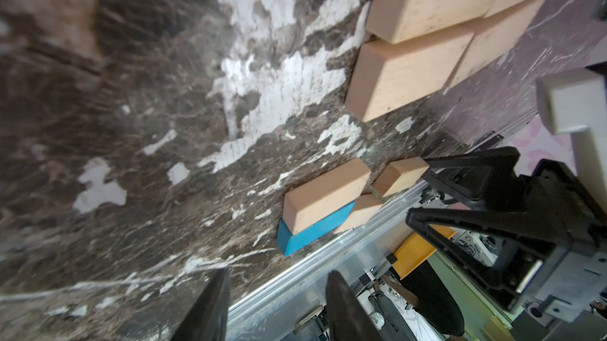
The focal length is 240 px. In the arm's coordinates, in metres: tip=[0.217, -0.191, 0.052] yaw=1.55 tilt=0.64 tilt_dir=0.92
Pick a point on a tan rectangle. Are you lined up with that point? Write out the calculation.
Tan rectangle: pixel (317, 198)
Where the gripper would land if lowered vertically: (235, 201)
Error right in the image ≈ 0.044 m
Error up in the image ≈ -0.016 m
Image right, in the arm's axes = (cos(yaw), sin(yaw)) = (cos(1.55), sin(1.55)) = (0.021, 1.000)
Image up, in the arm's axes = (-sin(yaw), cos(yaw)) = (-1.000, 0.021)
Move = error right × image right + error up × image up = 0.044 × (0.021, 1.000) + (-0.016) × (-1.000, 0.021) = (0.017, 0.044) m
Goal = tip + move = (0.217, -0.191) + (0.017, 0.044) = (0.234, -0.147) m
Length of the move = √(0.017² + 0.044²) = 0.047 m
Lined up (within 0.02 m)? 0.047 ≥ 0.02, so no
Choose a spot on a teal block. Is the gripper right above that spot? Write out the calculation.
Teal block: pixel (289, 242)
Where the gripper would land if lowered vertically: (235, 201)
Error right in the image ≈ 0.025 m
Error up in the image ≈ -0.051 m
Image right, in the arm's axes = (cos(yaw), sin(yaw)) = (cos(1.55), sin(1.55)) = (0.021, 1.000)
Image up, in the arm's axes = (-sin(yaw), cos(yaw)) = (-1.000, 0.021)
Move = error right × image right + error up × image up = 0.025 × (0.021, 1.000) + (-0.051) × (-1.000, 0.021) = (0.052, 0.024) m
Goal = tip + move = (0.217, -0.191) + (0.052, 0.024) = (0.269, -0.167) m
Length of the move = √(0.052² + 0.024²) = 0.057 m
Lined up (within 0.02 m)? 0.057 ≥ 0.02, so no
